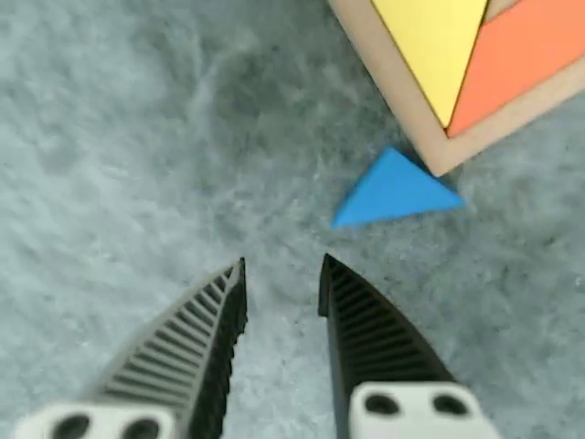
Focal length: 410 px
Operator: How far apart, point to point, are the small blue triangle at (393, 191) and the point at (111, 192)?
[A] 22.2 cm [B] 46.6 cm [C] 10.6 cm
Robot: [C]
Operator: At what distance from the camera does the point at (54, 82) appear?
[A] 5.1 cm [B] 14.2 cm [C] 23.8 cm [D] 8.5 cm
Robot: [B]
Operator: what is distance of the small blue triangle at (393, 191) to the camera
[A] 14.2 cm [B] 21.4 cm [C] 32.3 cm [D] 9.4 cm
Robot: [A]
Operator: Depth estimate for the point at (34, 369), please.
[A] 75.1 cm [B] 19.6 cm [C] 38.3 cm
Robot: [B]
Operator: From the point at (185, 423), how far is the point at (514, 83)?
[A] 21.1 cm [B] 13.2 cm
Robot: [B]
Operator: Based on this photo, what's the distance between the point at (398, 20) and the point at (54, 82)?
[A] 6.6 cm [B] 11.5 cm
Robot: [B]
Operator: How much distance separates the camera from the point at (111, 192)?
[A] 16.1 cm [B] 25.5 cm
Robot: [A]
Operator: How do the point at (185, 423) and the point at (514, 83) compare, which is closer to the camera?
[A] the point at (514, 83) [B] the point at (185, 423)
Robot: [B]
